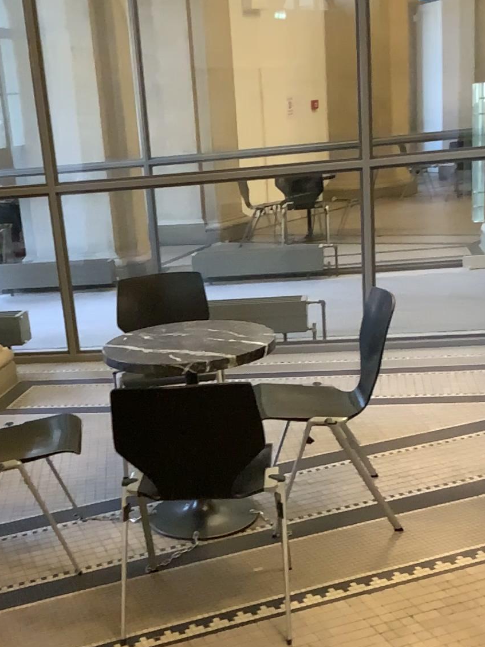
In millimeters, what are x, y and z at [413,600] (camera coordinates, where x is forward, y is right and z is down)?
(2845, 536, 864)

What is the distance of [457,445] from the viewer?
4110mm

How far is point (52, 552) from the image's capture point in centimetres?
330

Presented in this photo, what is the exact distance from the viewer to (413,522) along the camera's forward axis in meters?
3.39

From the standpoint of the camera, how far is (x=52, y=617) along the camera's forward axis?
9.37ft

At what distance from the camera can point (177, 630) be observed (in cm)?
273

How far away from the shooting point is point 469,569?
3007 mm

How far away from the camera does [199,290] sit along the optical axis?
4.42m

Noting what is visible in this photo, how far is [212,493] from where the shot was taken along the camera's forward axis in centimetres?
265

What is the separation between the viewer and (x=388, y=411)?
4611 mm

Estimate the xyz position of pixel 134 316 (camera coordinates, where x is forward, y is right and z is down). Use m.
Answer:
(4.26, -0.50, -0.03)
